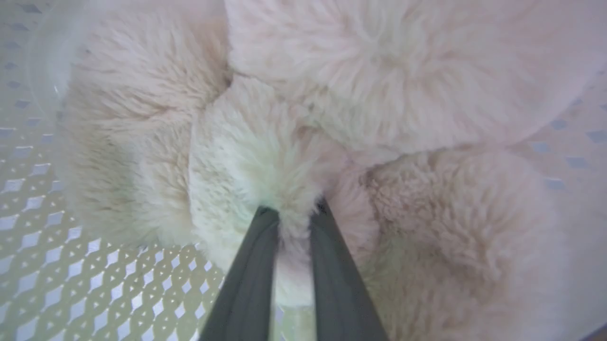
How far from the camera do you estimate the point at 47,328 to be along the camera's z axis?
9.7cm

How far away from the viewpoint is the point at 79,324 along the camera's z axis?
109 millimetres

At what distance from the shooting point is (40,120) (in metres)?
0.133

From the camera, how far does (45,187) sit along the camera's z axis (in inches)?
4.88

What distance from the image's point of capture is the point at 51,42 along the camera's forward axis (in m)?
0.125
